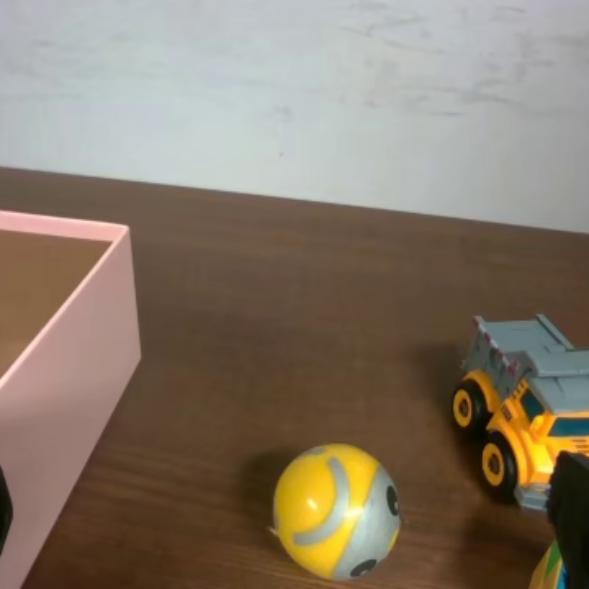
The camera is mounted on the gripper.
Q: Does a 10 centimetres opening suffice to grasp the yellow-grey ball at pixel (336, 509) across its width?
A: Yes.
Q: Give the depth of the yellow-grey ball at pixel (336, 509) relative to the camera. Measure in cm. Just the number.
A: 22.1
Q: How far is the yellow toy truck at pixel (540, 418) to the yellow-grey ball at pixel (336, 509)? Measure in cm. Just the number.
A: 11.8
